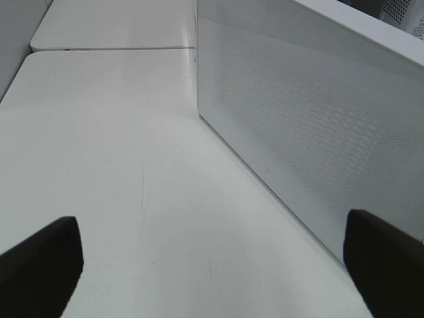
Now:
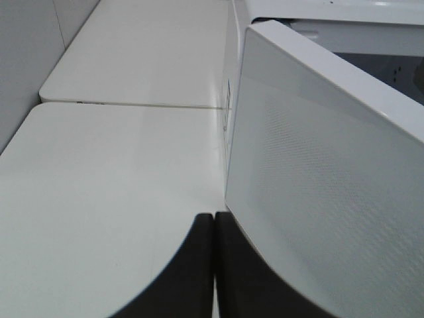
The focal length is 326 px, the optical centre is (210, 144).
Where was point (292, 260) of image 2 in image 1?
[245, 134]
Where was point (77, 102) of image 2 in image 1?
[65, 49]
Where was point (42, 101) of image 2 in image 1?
[33, 50]
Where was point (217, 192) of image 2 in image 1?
[192, 109]
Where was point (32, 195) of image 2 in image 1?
[38, 120]
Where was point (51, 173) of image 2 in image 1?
[51, 104]
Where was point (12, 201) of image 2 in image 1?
[22, 125]
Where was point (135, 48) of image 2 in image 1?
[111, 2]
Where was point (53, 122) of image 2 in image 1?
[46, 67]
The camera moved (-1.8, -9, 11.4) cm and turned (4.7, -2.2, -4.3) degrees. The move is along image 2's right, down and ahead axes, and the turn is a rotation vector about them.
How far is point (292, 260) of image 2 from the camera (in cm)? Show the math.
In image 1: (245, 134)
Lens distortion: small
With the camera's turn undone = (245, 134) rotated by (-4.7, 2.2, 4.3) degrees = (257, 164)
Parallax in y = 164 - 260 = -96 px
Pixels from centre = 164 - 144 = 20 px
Depth = (focal length * move down - pixels from centre * move ahead) / parallax = (326 * (-9) - 20 * 11.4) / (-96) = (-2934 - 228) / (-96) = -3162 / (-96) = 32.9 cm
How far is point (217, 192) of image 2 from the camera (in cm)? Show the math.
In image 1: (192, 109)
Lens distortion: small
With the camera's turn undone = (192, 109) rotated by (-4.7, 2.2, 4.3) degrees = (206, 135)
Parallax in y = 135 - 192 = -57 px
Pixels from centre = 135 - 144 = -9 px
Depth = (focal length * move down - pixels from centre * move ahead) / parallax = (326 * (-9) - (-9) * 11.4) / (-57) = (-2934 - (-102.6)) / (-57) = -2831.4 / (-57) = 49.7 cm
